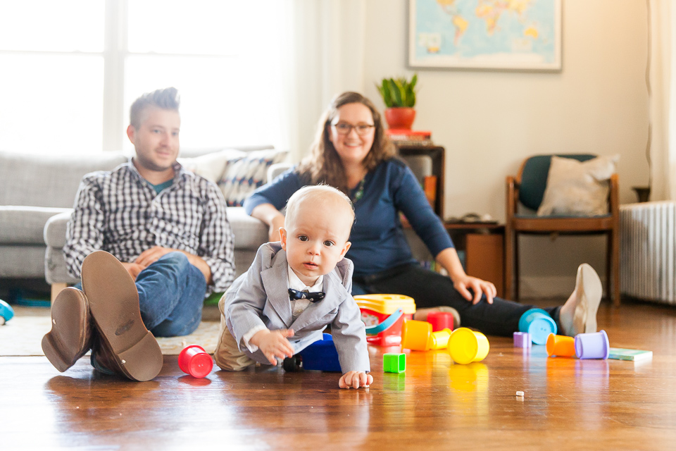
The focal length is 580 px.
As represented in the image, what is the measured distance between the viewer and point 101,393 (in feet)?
3.49

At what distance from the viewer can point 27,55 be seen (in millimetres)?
3594

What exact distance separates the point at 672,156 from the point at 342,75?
191cm

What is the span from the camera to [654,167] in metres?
3.39

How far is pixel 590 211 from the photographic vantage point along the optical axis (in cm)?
315

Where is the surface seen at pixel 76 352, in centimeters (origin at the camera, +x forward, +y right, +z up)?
(111, -50, -24)

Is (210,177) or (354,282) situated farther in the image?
(210,177)

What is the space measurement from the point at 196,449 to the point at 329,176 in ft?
4.38

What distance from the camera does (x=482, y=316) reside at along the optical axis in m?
1.81

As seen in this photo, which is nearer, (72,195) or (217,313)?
(217,313)

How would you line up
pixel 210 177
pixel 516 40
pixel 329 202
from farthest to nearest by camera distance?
1. pixel 516 40
2. pixel 210 177
3. pixel 329 202

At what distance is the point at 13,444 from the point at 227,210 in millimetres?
1678

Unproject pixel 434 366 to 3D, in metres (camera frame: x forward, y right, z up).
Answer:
(1.38, 0.23, -0.33)

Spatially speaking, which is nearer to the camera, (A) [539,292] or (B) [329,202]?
(B) [329,202]

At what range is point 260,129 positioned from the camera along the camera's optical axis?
3.60 meters

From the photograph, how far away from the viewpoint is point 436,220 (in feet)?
6.68

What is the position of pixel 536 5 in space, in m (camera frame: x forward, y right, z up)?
(3.58, 1.22, 1.35)

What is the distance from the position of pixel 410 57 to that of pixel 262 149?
1.09 m

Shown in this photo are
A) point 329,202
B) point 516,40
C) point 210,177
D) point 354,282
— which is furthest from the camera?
point 516,40

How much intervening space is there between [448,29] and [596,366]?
2654mm

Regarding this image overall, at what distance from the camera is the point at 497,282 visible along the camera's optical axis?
122 inches

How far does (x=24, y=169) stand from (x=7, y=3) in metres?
1.30

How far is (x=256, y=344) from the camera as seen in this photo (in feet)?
3.54
